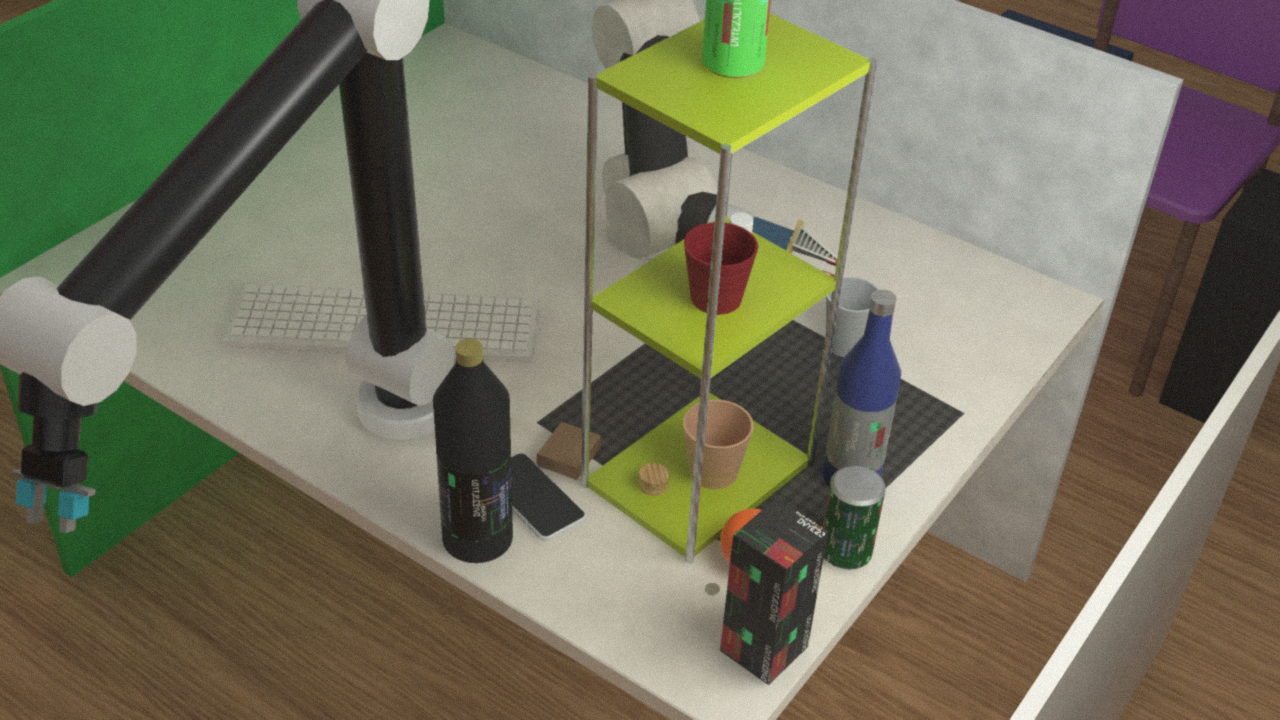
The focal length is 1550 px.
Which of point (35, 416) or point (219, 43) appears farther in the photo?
point (219, 43)

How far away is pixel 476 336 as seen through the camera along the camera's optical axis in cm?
219.0

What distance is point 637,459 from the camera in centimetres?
202.3

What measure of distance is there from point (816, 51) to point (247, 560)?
5.044 ft

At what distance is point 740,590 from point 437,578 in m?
1.099

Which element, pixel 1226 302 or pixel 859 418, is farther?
pixel 1226 302

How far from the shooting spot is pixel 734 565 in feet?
5.583

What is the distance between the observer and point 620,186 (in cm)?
204.6

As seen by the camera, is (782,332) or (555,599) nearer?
(555,599)

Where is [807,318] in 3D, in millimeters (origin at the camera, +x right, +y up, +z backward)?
(246, 61, -2275)

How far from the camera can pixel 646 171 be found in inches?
81.61

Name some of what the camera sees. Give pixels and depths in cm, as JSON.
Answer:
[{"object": "bottle", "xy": [865, 395], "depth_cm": 188.8}, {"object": "phone", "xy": [541, 500], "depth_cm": 196.7}]

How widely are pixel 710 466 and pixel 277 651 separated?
994 millimetres

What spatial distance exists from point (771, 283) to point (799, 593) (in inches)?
14.59

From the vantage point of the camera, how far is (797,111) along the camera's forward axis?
62.28 inches

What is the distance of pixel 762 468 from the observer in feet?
6.624

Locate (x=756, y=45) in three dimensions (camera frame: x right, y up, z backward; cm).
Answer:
(11.9, 32.2, -158.7)

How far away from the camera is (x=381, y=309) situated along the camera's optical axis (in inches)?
76.13
